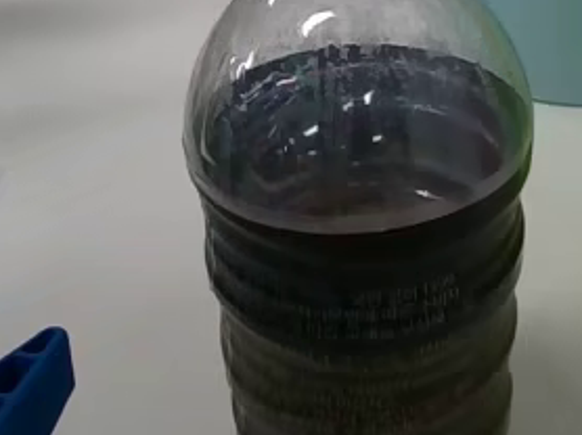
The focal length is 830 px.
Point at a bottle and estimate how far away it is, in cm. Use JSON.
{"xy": [359, 157], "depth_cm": 13.7}
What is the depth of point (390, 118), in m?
0.138
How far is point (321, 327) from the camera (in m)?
0.150
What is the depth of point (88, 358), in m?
0.274
